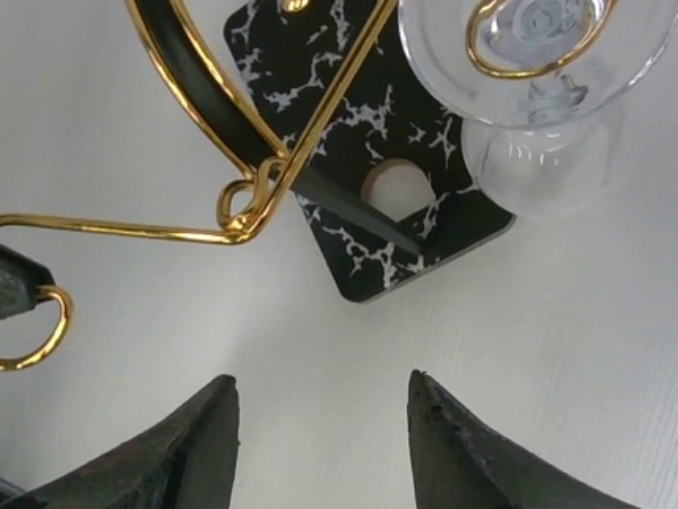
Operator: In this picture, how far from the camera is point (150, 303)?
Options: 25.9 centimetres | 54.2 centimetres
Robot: 54.2 centimetres
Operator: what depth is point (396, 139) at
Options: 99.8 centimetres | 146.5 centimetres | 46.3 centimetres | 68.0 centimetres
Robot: 46.3 centimetres
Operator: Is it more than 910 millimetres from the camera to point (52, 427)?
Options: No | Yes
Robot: No
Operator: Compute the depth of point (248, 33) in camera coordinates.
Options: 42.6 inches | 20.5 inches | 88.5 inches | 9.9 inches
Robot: 20.5 inches
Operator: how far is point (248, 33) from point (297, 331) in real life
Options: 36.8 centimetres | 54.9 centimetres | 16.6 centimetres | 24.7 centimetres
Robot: 24.7 centimetres
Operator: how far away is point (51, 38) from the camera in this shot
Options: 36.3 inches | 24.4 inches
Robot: 24.4 inches
